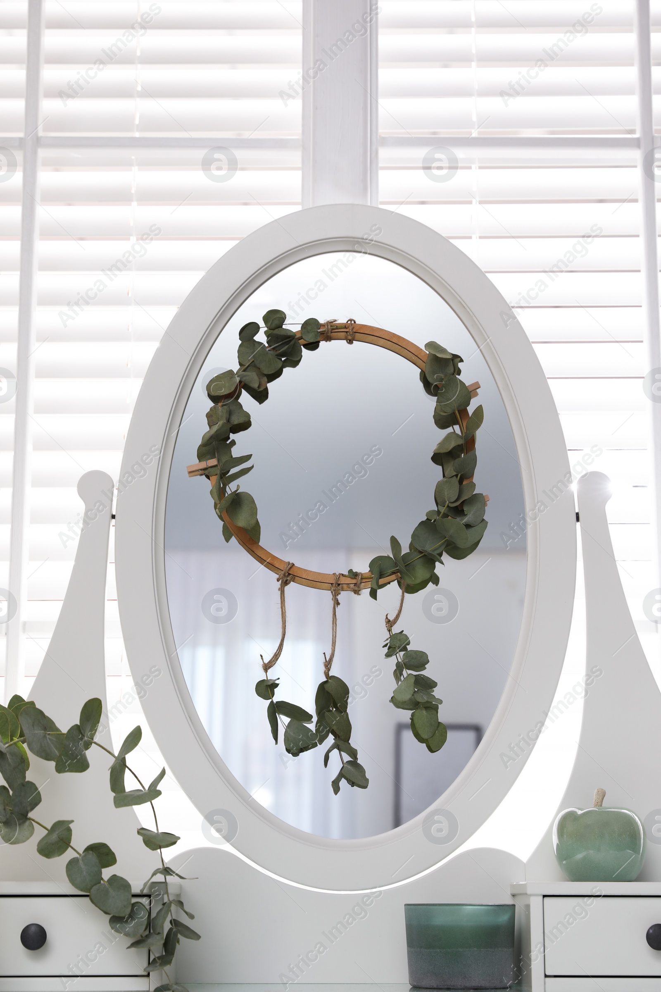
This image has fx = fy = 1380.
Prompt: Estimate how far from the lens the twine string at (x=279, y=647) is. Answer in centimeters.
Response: 135.1 cm, roughly.

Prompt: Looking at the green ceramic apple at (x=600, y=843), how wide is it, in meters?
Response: Probably around 0.085 m.

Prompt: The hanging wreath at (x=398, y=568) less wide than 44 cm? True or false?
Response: true

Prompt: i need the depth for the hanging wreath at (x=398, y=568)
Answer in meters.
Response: Its depth is about 1.347 m.

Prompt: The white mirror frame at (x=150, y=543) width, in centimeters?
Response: Around 45.2 cm across.

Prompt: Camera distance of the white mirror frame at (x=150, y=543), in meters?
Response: It's roughly 1.373 m from the lens.

